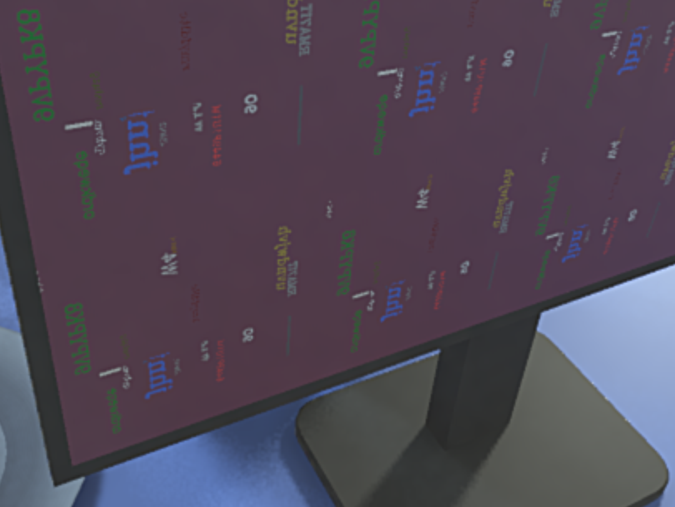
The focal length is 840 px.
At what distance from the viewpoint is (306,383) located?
0.438m

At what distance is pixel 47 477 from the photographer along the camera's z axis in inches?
21.12

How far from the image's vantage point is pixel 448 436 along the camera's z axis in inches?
22.15

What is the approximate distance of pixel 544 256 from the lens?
472 millimetres

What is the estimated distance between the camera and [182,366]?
0.387 metres

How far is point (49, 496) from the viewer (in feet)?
1.723

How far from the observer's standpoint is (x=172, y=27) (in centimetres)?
28.4

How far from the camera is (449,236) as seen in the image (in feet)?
1.382

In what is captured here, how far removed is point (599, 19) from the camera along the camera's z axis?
37.7 cm
